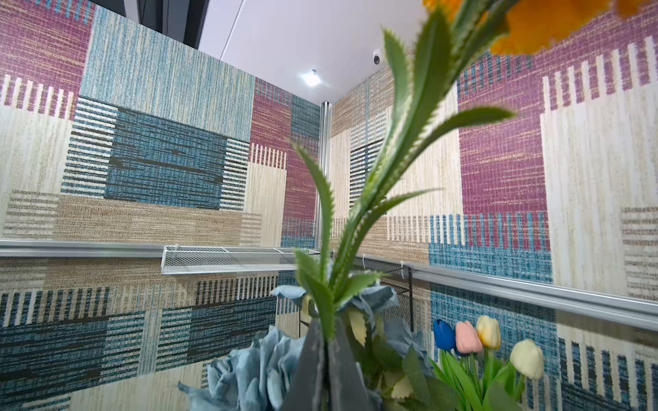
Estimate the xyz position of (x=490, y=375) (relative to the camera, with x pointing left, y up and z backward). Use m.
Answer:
(-0.244, -0.239, -0.341)

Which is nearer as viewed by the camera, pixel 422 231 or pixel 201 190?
pixel 422 231

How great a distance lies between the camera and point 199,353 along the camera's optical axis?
0.644 metres

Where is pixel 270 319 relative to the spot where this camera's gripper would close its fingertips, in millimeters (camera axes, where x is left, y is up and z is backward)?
(183, -313, -677)

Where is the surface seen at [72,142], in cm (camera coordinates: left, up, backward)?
(56.8, 12.8, -51.9)

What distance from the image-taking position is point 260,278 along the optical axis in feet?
2.494

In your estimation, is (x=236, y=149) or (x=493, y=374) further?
(x=236, y=149)

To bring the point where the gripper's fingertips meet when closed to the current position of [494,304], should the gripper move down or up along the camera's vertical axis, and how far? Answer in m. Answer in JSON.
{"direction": "down", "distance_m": 0.134}

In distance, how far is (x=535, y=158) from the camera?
1.326 feet

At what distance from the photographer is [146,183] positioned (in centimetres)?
59.5

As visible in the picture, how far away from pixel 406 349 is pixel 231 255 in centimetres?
58.7

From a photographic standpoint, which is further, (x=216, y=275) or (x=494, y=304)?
(x=216, y=275)

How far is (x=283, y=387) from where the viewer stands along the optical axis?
5.15 inches

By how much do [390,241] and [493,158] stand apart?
0.301m

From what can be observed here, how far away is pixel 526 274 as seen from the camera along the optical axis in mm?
408

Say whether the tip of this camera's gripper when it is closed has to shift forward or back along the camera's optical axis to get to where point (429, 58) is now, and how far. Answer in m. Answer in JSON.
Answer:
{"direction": "back", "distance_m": 0.030}

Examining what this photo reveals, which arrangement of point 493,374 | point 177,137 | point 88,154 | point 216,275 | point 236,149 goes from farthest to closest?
point 236,149 → point 216,275 → point 177,137 → point 88,154 → point 493,374

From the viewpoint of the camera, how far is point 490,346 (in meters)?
0.357

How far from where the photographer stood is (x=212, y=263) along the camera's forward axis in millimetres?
638

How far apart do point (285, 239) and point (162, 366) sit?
0.452 meters

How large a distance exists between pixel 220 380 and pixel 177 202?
589 mm

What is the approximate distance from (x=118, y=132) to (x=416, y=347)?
745 mm

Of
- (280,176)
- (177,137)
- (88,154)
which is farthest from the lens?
(280,176)

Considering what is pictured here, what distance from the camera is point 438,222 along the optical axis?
1.767ft

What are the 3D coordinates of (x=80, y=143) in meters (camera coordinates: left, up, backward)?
(0.558, 0.127, -0.527)

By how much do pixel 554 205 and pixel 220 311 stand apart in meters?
0.807

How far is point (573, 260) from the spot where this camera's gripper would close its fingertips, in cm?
47.6
